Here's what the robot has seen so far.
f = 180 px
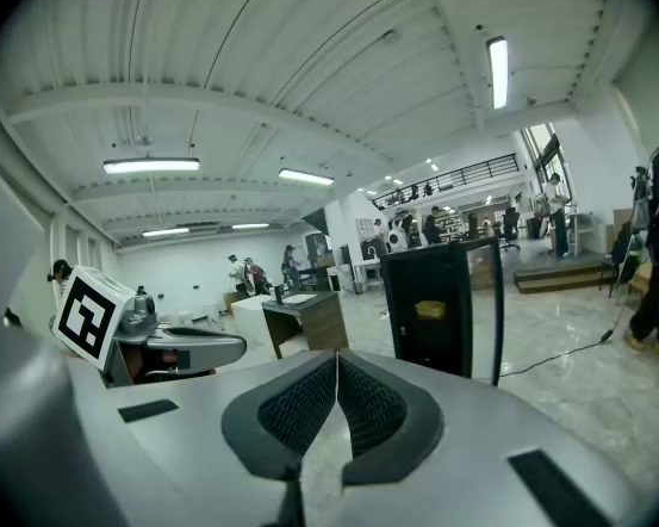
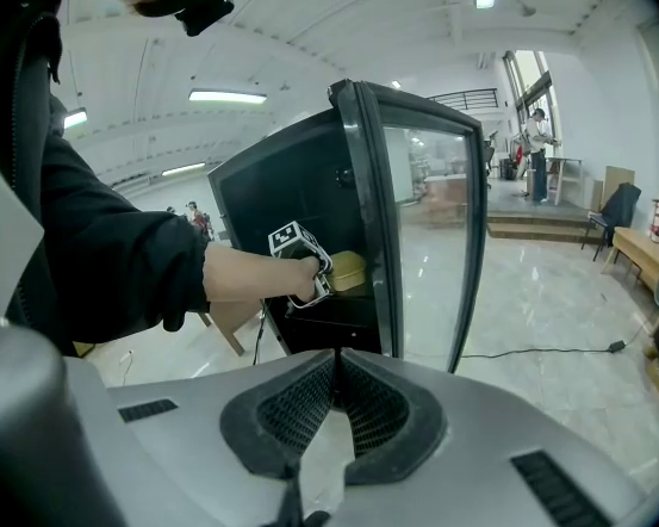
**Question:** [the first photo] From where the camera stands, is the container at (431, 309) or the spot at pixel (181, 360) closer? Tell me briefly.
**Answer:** Closer: the spot at pixel (181, 360)

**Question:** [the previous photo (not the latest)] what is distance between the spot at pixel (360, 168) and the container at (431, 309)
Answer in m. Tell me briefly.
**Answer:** Close to 3.67 m.

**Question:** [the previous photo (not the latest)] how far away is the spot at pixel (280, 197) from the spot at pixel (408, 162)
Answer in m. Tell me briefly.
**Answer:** About 3.21 m.

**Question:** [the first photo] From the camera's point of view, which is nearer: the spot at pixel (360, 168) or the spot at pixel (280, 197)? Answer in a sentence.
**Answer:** I'd say the spot at pixel (360, 168).

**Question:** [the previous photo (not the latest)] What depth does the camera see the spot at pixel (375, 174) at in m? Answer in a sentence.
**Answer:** I'd estimate 3.90 m.

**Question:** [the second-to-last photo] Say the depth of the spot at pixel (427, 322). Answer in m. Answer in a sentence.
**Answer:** The camera is 0.88 m from the spot at pixel (427, 322).

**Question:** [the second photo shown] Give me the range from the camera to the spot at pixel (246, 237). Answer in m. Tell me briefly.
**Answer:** 0.43 m from the camera.

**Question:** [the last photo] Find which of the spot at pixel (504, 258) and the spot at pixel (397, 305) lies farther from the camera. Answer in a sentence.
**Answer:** I'd go with the spot at pixel (504, 258).

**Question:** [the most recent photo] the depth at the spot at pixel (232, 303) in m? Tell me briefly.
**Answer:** Approximately 1.17 m.

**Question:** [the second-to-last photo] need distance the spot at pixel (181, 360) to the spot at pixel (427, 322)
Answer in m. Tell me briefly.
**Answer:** About 1.03 m, straight-line.

